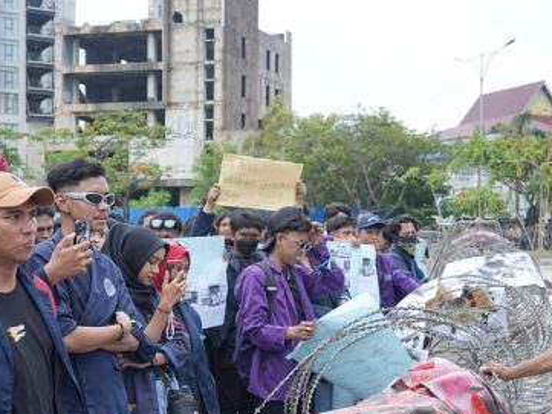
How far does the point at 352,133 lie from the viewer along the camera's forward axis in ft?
146

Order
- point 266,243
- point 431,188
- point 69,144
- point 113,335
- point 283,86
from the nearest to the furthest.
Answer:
point 113,335, point 266,243, point 431,188, point 69,144, point 283,86

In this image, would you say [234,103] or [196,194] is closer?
[196,194]

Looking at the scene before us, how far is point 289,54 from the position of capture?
74.2m

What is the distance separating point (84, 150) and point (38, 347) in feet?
127

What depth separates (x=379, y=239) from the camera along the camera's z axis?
8.45m

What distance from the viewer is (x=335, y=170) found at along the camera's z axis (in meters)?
44.7

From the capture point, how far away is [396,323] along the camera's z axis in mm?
3725

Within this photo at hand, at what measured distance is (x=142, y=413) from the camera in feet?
12.4

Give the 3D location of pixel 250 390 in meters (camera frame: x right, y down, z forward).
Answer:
(-0.15, 1.06, 5.24)

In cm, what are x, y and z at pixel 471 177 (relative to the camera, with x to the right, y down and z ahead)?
(1012, -149, 4761)

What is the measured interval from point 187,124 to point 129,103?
5.77 metres

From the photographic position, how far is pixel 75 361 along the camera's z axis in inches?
136

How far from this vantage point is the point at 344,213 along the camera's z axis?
8.16 metres

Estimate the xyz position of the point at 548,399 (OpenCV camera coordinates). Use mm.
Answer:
(1529, 1082, 5112)

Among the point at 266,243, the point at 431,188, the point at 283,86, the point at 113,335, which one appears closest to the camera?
the point at 113,335

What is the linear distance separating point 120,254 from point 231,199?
7.57 feet

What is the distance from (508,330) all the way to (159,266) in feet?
7.84

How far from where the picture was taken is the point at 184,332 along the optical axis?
4.28 m

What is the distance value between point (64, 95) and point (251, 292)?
59892mm

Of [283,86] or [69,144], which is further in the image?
[283,86]

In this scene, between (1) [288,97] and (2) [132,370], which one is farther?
(1) [288,97]

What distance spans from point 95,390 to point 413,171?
1530 inches
